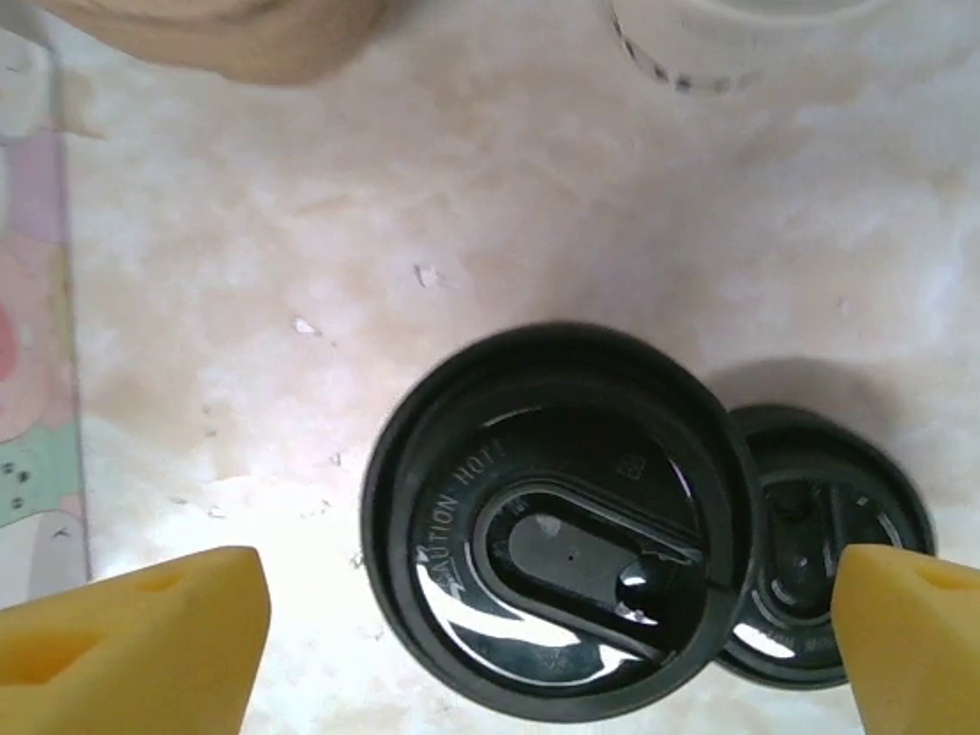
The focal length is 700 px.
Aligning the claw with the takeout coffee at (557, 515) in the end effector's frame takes 0.1 cm right and 2.5 cm down.
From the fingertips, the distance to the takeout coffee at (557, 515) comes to 4.8 cm.
